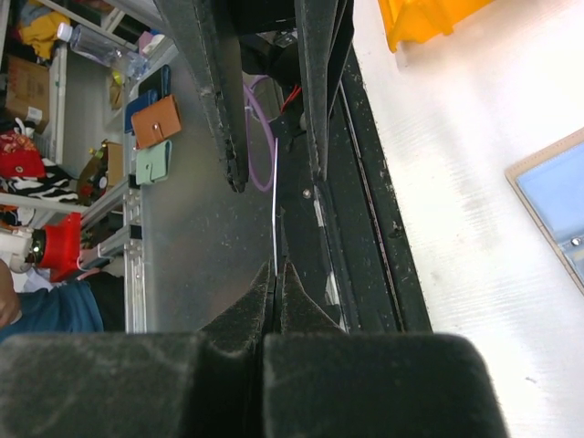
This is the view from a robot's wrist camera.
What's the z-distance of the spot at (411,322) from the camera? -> Roughly 36.3 centimetres.
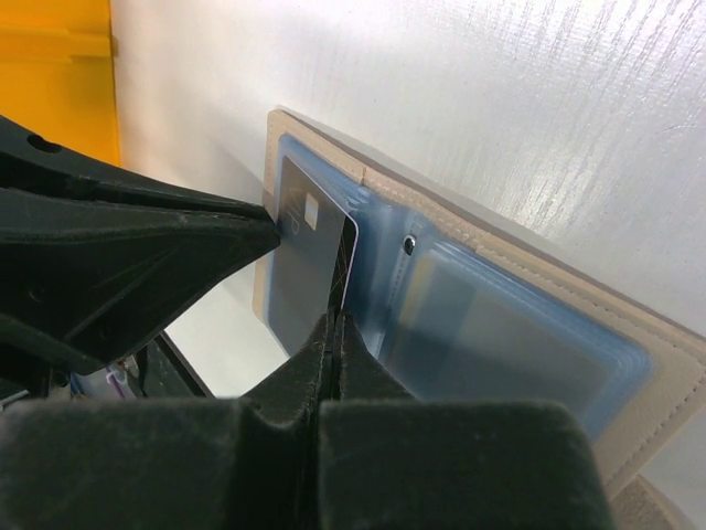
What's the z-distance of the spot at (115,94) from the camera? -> Roughly 27.8 centimetres.
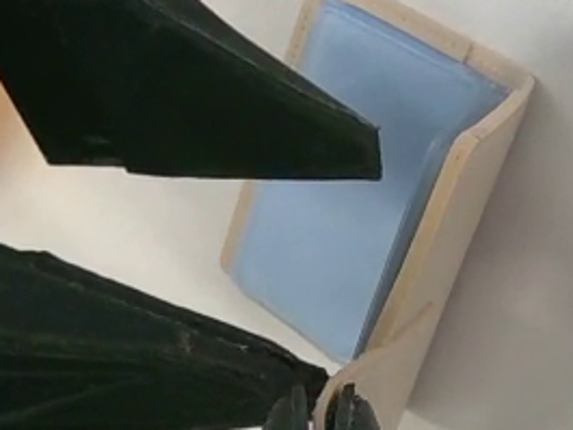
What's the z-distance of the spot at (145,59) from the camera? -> Roughly 17.3 centimetres.
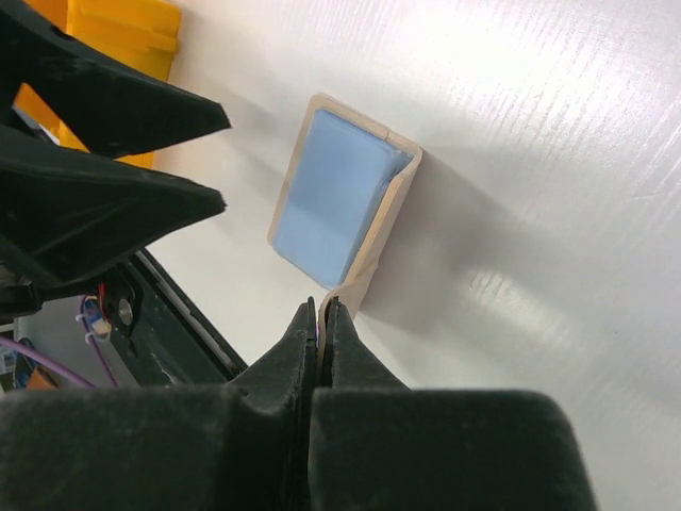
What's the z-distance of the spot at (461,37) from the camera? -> Roughly 19.3 centimetres.
